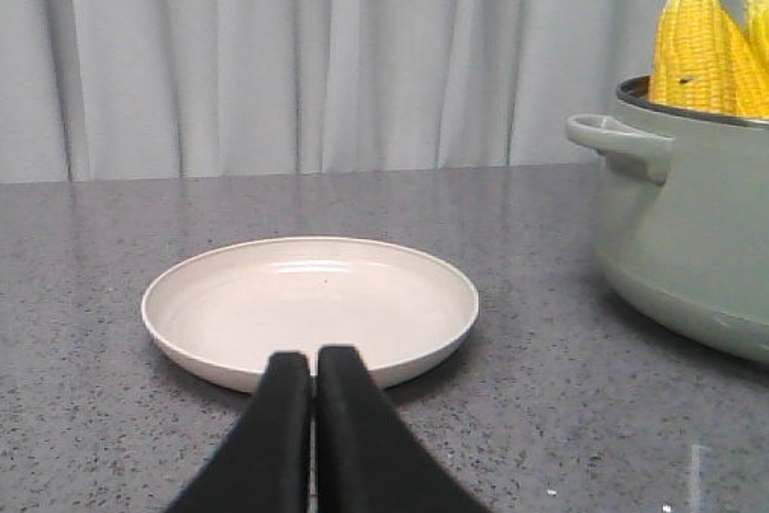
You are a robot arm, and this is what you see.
Query: how far left-right is the corn @ (692, 76) relative to the hand
Result: Right 0.234 metres.
Query: fingertips to the pale plate under 0.18 metres?
Result: No.
Query: How far should the end effector advance along its axis to be level with the corn @ (692, 76)?
Result: Approx. 0.345 metres.
